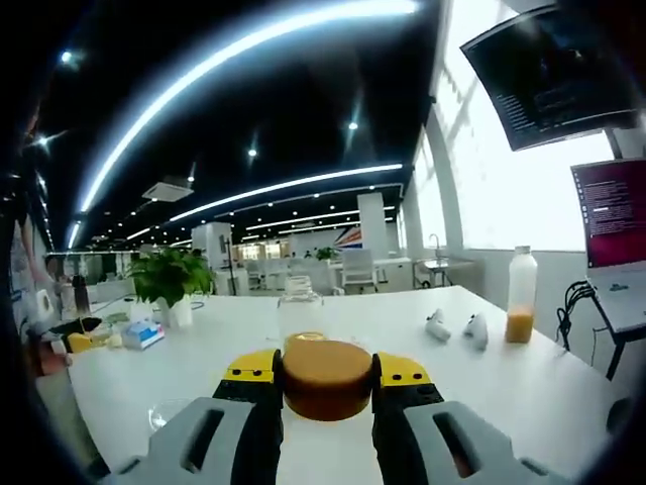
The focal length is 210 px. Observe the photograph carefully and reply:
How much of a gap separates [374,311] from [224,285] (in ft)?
13.30

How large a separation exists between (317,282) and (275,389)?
2627 millimetres

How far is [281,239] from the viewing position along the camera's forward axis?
4911 millimetres

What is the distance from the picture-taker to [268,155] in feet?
11.02

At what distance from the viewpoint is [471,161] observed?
136.9 centimetres

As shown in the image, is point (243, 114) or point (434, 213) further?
point (434, 213)

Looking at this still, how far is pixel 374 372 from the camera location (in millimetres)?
83

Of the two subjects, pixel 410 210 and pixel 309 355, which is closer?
pixel 309 355

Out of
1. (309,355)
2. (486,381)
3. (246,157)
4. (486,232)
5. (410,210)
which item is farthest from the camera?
(410,210)

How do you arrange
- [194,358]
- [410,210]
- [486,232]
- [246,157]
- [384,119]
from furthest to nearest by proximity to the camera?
[410,210] → [246,157] → [384,119] → [486,232] → [194,358]

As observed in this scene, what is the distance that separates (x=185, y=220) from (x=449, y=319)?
6.15m

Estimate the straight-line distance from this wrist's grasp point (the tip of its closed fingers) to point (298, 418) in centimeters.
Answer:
23.4

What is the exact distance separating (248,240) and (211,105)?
3525 millimetres

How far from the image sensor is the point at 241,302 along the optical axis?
108.5 centimetres

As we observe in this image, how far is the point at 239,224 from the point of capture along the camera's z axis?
5025 mm

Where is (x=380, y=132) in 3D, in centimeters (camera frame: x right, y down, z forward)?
(77.8, -193.8, 310.0)

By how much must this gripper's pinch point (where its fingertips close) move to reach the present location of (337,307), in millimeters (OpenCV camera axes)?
(9, 182, 738)

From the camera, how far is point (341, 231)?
16.121ft

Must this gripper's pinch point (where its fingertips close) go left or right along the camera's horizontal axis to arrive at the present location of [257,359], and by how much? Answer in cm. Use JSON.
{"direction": "left", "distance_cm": 4.6}

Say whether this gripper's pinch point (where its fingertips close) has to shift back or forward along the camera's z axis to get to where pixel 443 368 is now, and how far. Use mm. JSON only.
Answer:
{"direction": "forward", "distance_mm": 197}

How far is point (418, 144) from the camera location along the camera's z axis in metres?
3.28

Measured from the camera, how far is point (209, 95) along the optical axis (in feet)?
5.55

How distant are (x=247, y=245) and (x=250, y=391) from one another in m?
5.27

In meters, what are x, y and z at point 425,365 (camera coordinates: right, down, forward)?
(0.183, 0.227, 0.352)

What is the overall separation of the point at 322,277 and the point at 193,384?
2.40 meters

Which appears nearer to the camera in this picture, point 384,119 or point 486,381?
point 486,381

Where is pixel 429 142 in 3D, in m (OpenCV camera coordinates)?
(1.310, -1.456, 2.434)
